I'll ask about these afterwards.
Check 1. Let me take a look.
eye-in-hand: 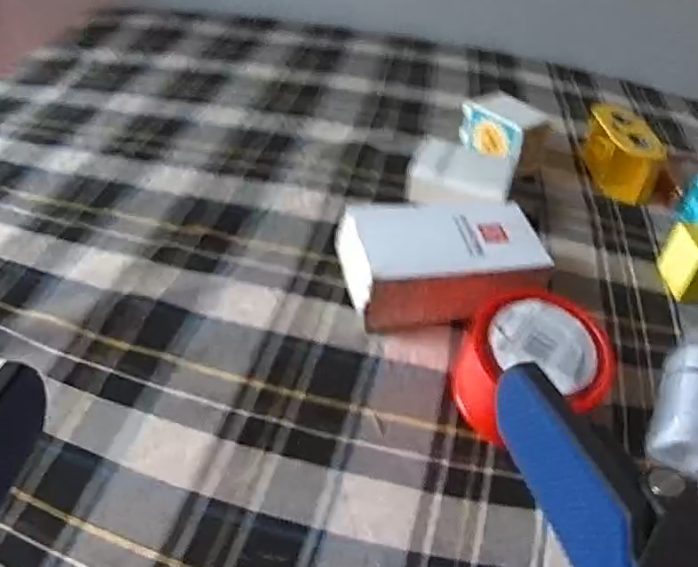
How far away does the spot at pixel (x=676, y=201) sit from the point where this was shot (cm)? 26.2
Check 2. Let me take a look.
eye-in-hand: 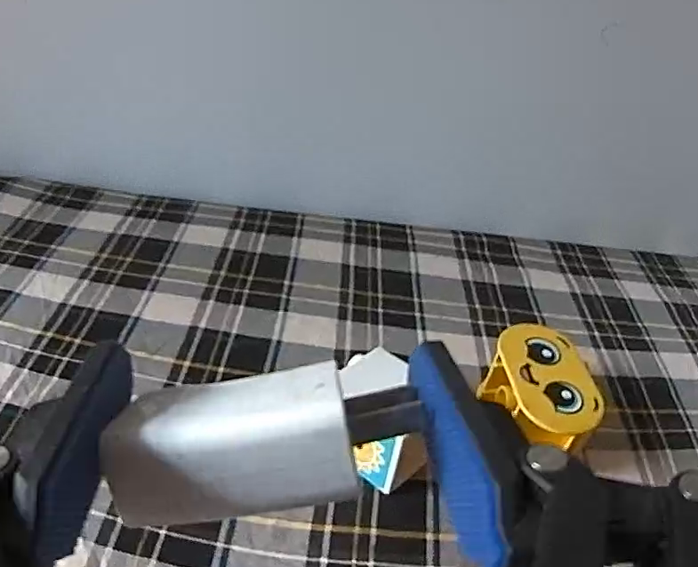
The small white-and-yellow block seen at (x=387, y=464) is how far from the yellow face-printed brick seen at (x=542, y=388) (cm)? 6.3
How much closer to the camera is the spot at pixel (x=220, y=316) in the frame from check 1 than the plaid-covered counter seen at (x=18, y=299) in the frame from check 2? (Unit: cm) 3.0
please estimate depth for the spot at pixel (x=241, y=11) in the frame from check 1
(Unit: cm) 41.7
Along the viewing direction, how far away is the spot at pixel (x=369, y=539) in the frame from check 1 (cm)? 14.3
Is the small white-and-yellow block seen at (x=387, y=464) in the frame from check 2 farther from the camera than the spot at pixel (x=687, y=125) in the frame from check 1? No
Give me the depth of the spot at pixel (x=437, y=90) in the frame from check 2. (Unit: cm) 29.0
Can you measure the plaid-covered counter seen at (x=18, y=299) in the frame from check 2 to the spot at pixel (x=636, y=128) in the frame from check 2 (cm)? 36.3
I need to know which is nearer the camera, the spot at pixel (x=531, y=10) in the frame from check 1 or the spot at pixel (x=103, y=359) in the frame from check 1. spot at pixel (x=103, y=359) in the frame from check 1
